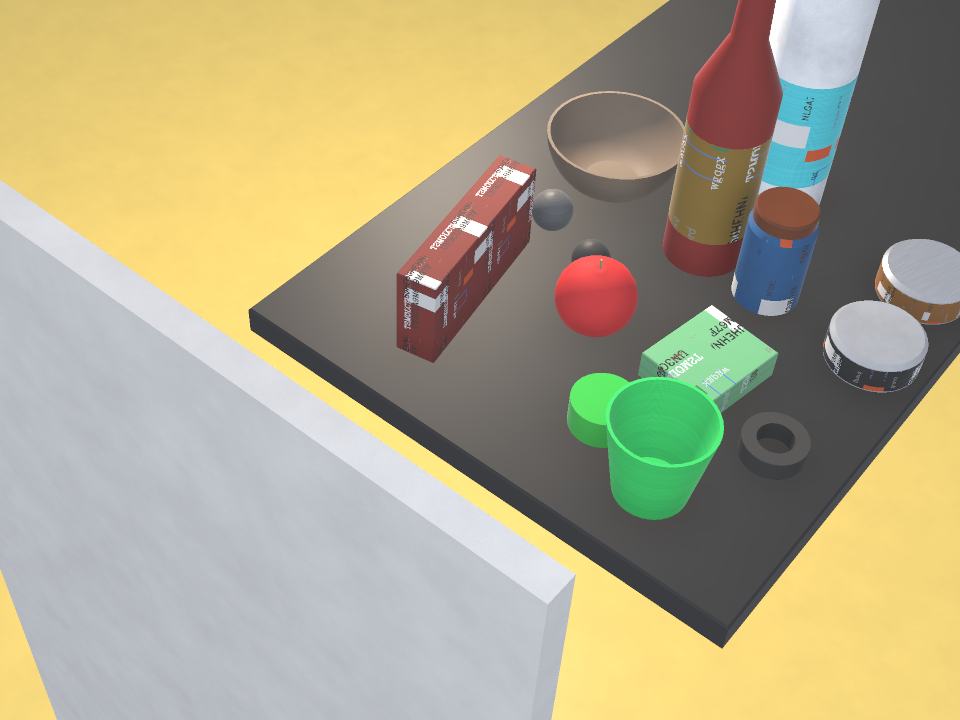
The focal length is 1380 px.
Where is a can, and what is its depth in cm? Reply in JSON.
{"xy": [875, 346], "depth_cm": 117.9}
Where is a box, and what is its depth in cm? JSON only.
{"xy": [711, 357], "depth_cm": 117.0}
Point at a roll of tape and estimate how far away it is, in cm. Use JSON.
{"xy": [768, 459], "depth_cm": 111.0}
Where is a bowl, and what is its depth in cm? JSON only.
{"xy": [615, 145], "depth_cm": 138.9}
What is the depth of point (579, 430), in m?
1.131
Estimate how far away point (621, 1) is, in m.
2.891
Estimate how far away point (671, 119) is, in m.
1.352
